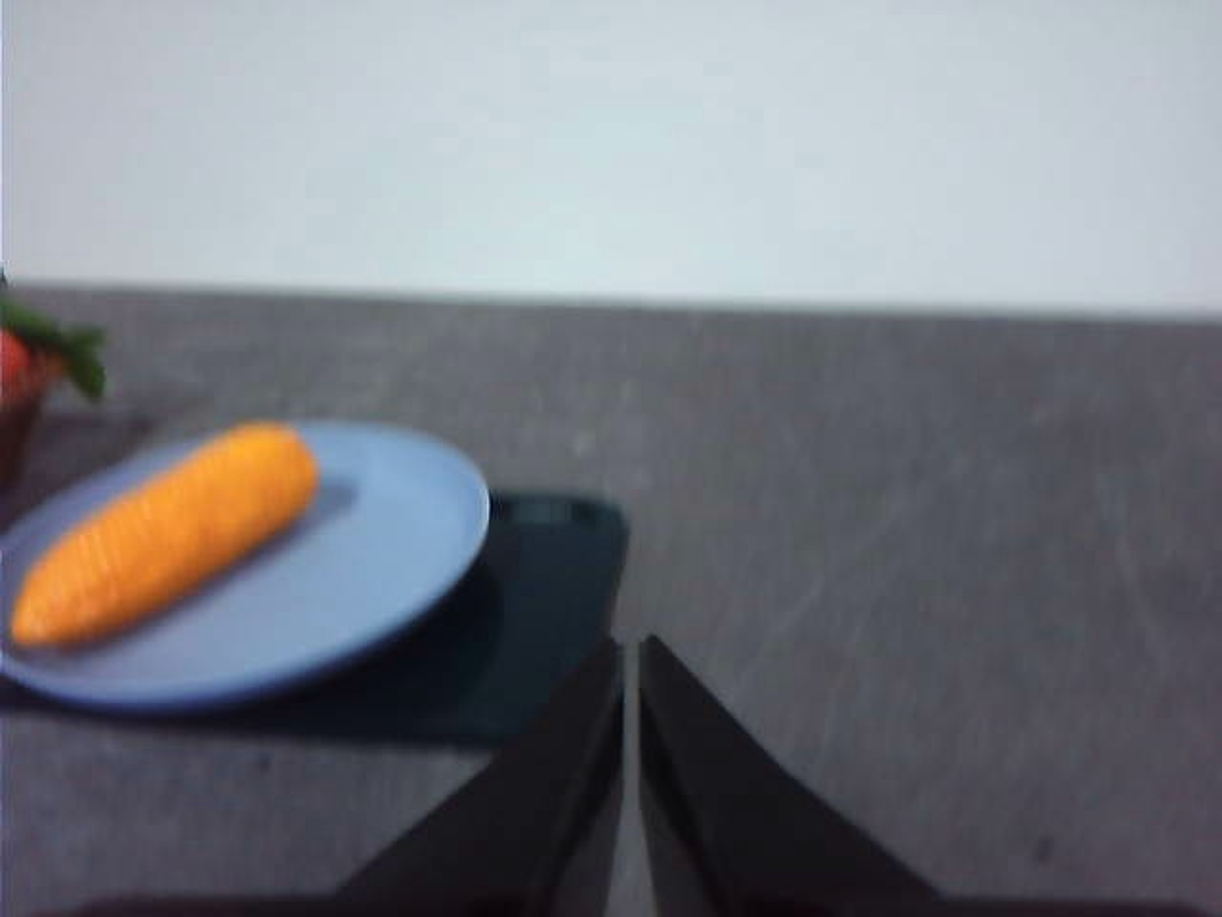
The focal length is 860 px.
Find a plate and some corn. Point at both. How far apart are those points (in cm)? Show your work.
Plate: pixel (380, 554), depth ≈ 38.6 cm
Corn: pixel (168, 532), depth ≈ 33.8 cm
Offset across the image ≈ 7.0 cm
Depth offset = 38.6 - 33.8 = 4.8 cm
Straight-line distance = √(offset across the image² + depth offset²) = √(7.0² + 4.8²) = 8.5 cm
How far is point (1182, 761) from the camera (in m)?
0.291
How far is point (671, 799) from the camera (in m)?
0.086
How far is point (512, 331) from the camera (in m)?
0.674
